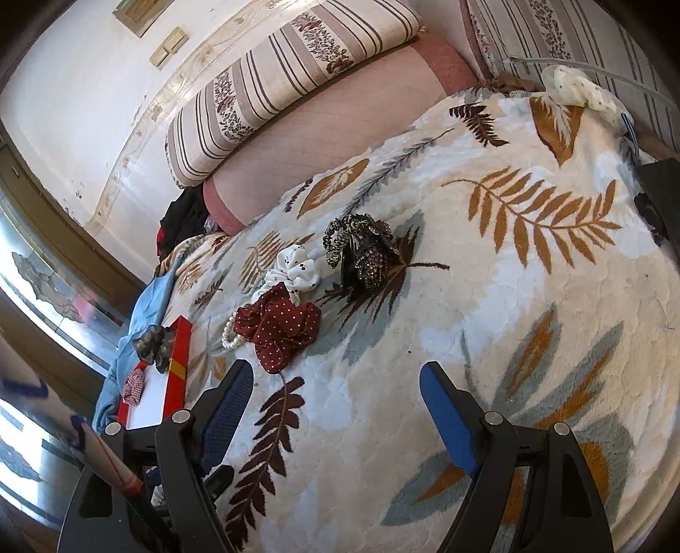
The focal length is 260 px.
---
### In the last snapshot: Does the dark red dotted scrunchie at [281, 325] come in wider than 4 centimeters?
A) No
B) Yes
B

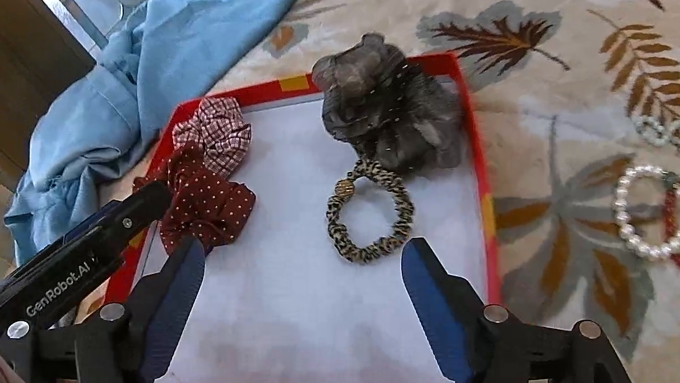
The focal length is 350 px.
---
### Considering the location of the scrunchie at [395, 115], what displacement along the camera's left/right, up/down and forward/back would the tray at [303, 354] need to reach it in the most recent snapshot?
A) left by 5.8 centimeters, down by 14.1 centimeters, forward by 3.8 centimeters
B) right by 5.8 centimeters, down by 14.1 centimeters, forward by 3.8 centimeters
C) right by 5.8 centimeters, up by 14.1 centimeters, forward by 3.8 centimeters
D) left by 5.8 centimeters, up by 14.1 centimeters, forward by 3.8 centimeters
C

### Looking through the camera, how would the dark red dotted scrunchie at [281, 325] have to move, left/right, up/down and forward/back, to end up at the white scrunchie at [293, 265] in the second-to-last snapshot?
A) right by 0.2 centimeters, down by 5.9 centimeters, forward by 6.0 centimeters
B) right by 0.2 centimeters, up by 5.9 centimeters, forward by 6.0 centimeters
B

